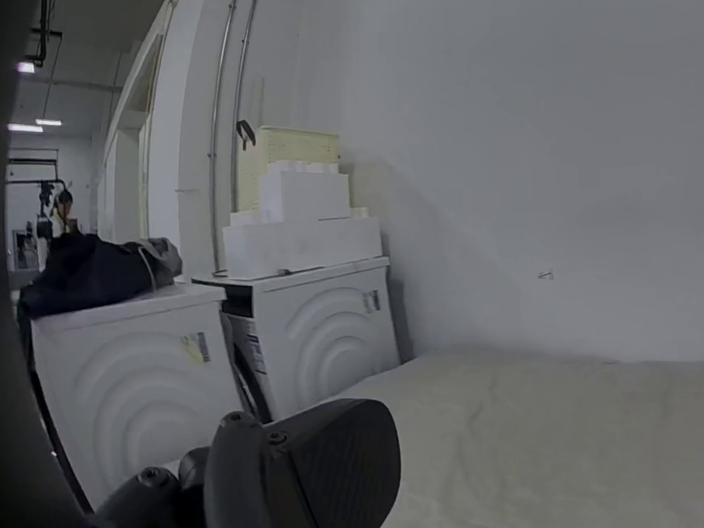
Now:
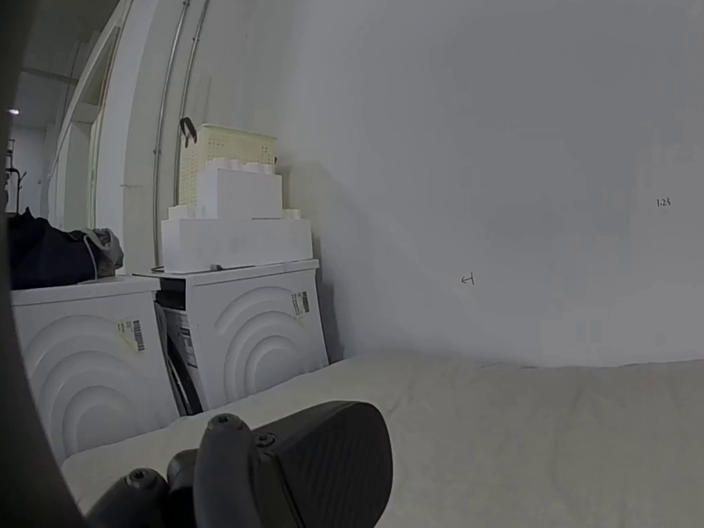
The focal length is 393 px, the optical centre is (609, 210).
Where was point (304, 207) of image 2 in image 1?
[372, 204]
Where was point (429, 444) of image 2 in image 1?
[525, 451]
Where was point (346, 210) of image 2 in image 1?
[415, 206]
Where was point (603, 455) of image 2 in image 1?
out of view
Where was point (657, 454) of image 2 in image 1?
out of view
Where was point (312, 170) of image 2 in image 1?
[377, 166]
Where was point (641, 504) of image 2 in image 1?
out of view
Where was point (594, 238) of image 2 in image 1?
[678, 232]
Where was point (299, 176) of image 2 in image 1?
[363, 173]
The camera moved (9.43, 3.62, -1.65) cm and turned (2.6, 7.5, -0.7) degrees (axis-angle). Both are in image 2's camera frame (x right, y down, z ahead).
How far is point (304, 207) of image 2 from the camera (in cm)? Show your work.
Match in image 1: (372, 204)
Lens distortion: too large to triangulate
Depth by eye ≈ 131.1 cm
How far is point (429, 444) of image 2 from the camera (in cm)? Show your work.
Match in image 1: (525, 451)
Lens distortion: too large to triangulate
Depth by eye ≈ 61.0 cm
